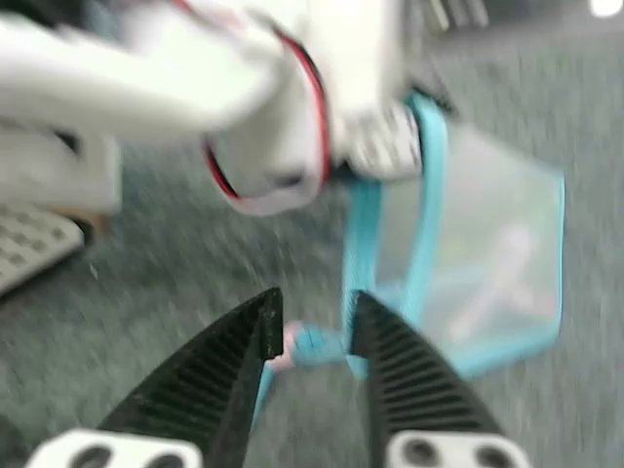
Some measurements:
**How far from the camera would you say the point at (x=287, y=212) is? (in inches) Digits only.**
10.5

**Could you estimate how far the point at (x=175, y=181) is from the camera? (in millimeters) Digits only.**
247

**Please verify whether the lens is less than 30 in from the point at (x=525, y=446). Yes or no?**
Yes

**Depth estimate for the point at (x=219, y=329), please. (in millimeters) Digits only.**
109

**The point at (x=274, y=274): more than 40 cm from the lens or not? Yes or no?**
No

